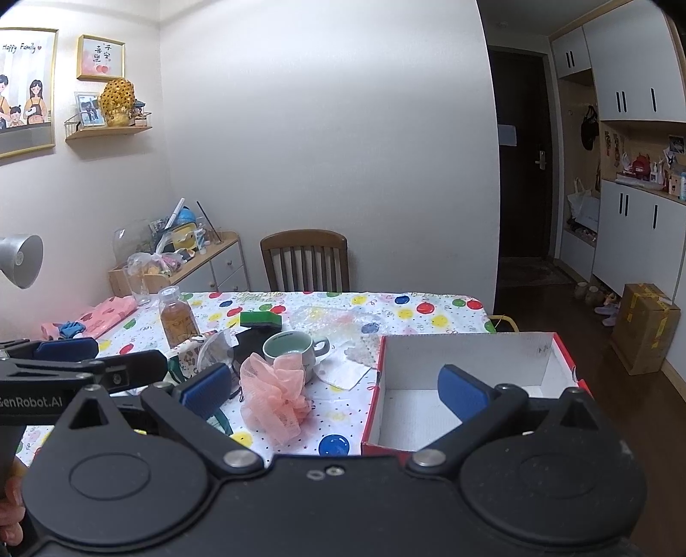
Find a white tissue. Give the pixel, then the depth in cm.
343,371, 55.5cm
Would you say the spot at 485,361 or the spot at 381,75 is farther from the camera? Reply in plain English.
I'd go with the spot at 381,75.
